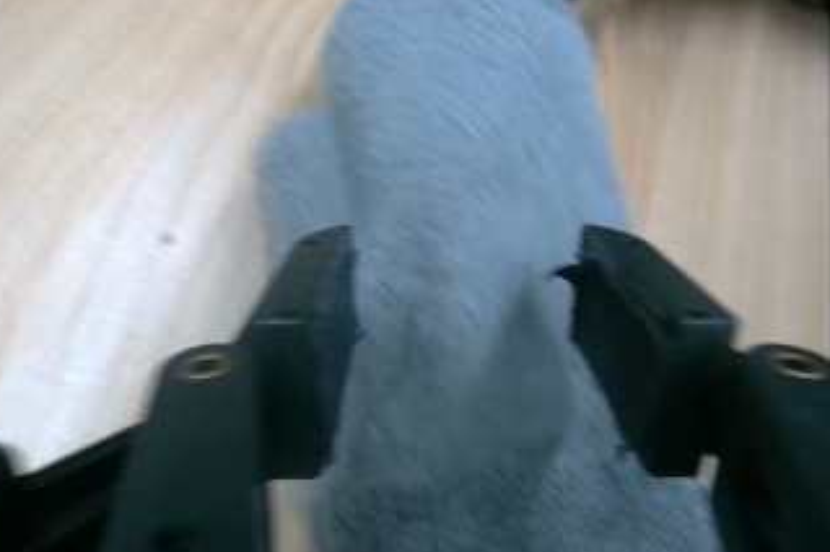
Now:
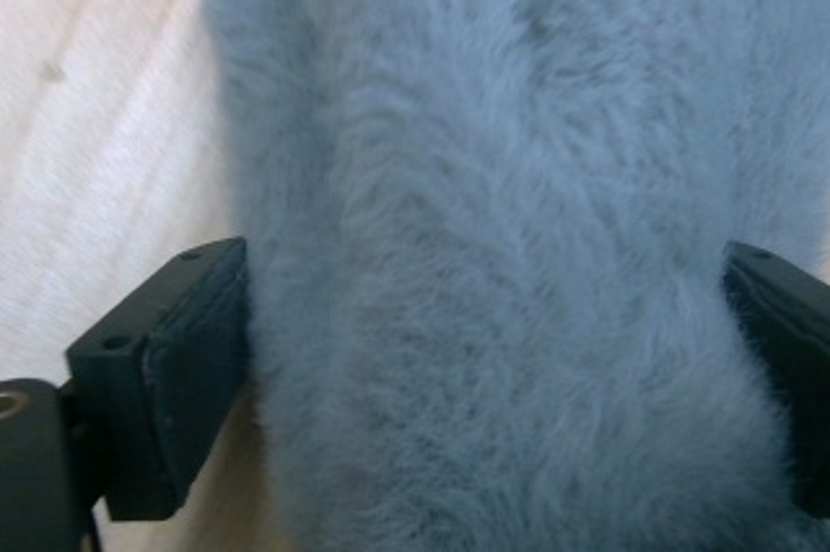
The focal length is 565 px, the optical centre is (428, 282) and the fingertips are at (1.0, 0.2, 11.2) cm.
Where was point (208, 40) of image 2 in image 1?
[264, 186]
